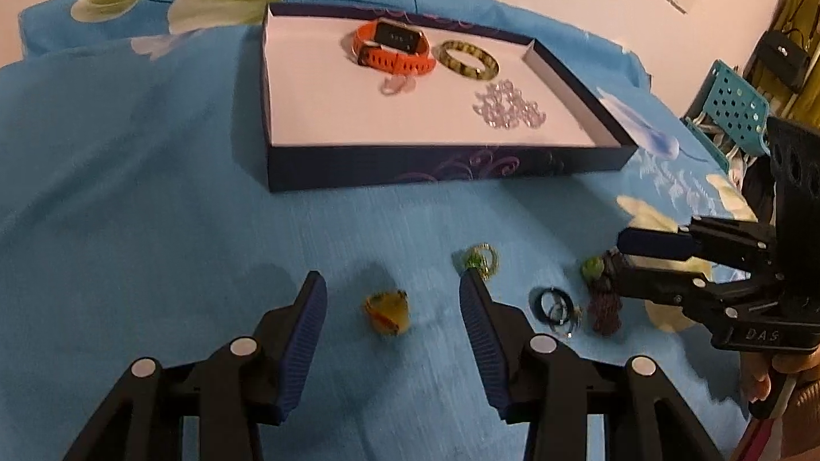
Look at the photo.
Q: Which horizontal direction does the orange watch take toward the cloth located at (106, 223) in this image, right or left?
A: Left.
Q: quick one: does the cloth located at (106, 223) move right or left to get to the yellow charm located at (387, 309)?
A: Right.
Q: Down or up in the picture: which way must the orange watch go to end up at the yellow charm?
A: Down.
